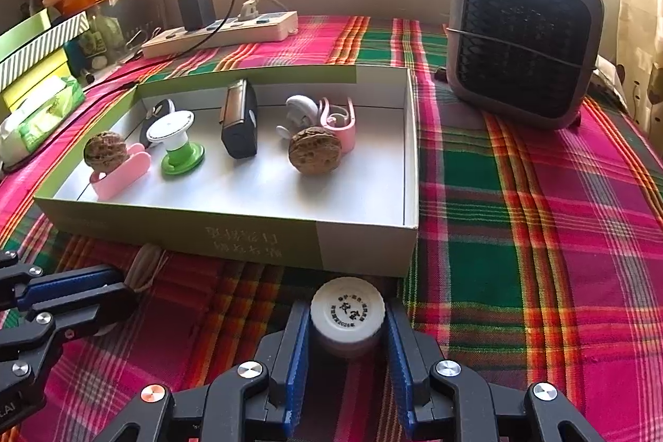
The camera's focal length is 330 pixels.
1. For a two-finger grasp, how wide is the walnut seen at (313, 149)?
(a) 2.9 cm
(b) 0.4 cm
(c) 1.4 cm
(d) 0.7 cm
(a) 2.9 cm
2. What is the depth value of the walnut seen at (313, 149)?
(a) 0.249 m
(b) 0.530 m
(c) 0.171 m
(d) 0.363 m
(c) 0.171 m
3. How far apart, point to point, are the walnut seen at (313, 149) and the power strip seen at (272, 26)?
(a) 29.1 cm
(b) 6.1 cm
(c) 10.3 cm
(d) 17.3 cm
(a) 29.1 cm
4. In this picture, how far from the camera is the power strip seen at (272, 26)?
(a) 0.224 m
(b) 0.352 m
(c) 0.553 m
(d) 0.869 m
(b) 0.352 m
